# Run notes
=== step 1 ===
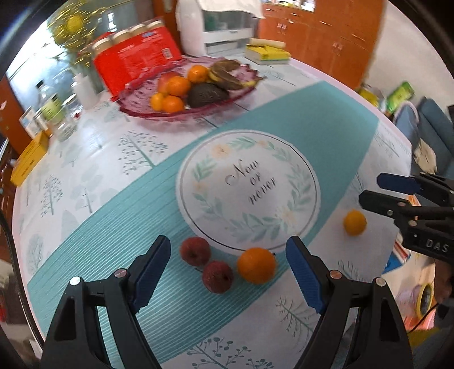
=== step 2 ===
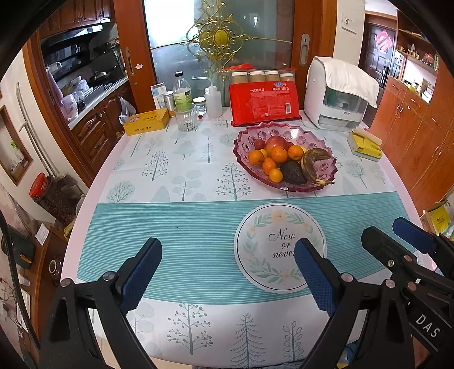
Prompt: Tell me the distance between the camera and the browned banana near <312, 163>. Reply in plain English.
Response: The browned banana near <312, 163> sits about 361 mm away.

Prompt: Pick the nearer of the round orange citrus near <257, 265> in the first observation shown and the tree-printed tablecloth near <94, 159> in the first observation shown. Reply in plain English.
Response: Should be the round orange citrus.

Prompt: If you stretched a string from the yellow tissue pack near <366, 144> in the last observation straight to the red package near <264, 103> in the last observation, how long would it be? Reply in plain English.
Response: Estimated: 415 mm.

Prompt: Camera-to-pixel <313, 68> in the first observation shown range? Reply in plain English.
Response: Roughly 489 mm.

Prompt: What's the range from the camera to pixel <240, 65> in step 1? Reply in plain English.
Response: It's about 303 mm away.

